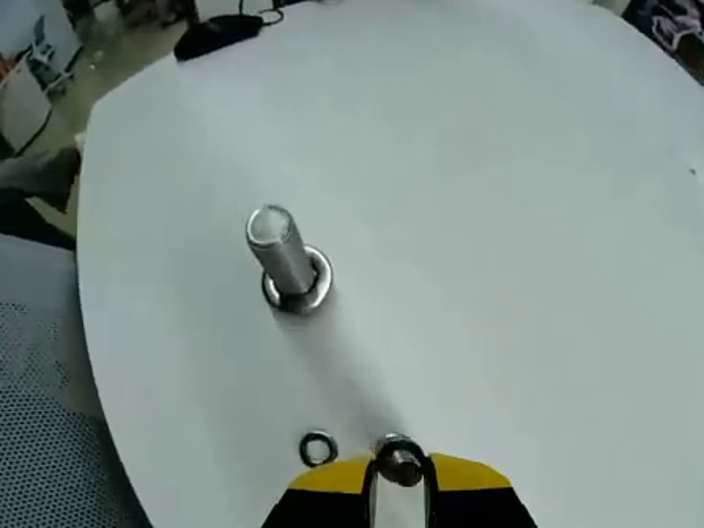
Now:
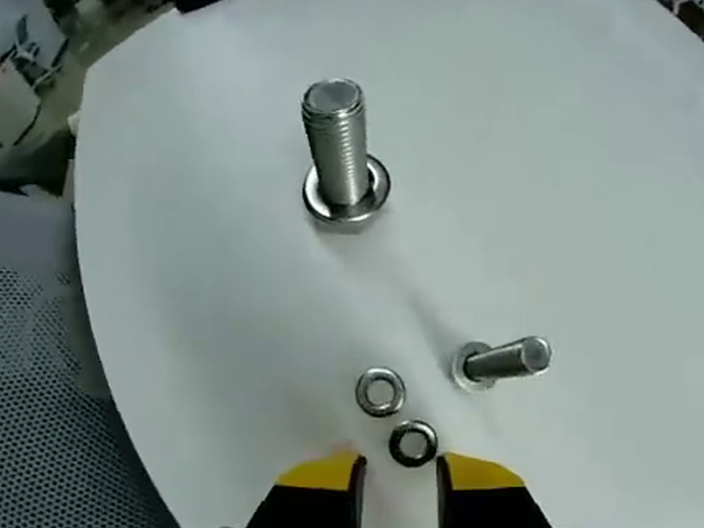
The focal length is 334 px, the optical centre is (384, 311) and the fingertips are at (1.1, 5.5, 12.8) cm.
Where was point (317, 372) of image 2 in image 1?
[275, 425]
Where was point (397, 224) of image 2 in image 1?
[348, 306]
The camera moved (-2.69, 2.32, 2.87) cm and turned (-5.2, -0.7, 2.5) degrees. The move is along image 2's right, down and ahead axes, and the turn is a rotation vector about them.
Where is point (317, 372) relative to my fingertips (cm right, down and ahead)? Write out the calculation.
Same point in image 1: (275, 425)
Lens distortion: too large to triangulate
Depth ≈ 13.3 cm
Right of the camera = (x - centre x) * depth / focal length = (317 - 384) * 13.3 / 334 = -2.7 cm
Down from the camera = (y - centre y) * depth / focal length = (372 - 311) * 13.3 / 334 = 2.4 cm
Offset = (right, down, depth) - fingertips = (-2.7, 2.4, 13.3) - (1.1, 5.5, 12.8) = (-3.8, -3.1, 0.5) cm
Would closing now pinch that exact spot? no
